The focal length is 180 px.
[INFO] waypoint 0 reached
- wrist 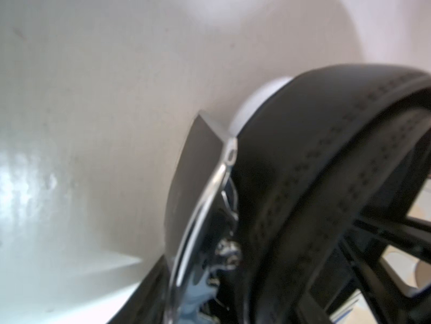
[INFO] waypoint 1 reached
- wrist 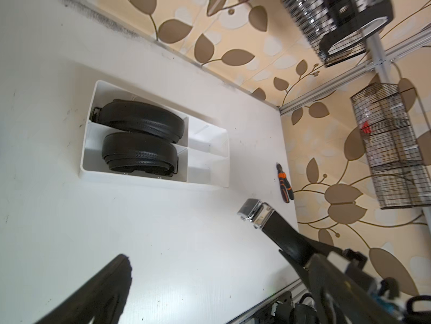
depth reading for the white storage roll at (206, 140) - 542 millimeters
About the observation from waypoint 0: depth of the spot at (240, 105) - 78 millimeters
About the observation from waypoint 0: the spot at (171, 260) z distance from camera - 69 millimeters
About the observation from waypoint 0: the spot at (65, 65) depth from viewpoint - 49 millimeters
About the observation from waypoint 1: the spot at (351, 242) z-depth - 676 millimeters
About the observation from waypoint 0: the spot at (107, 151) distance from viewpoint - 63 millimeters
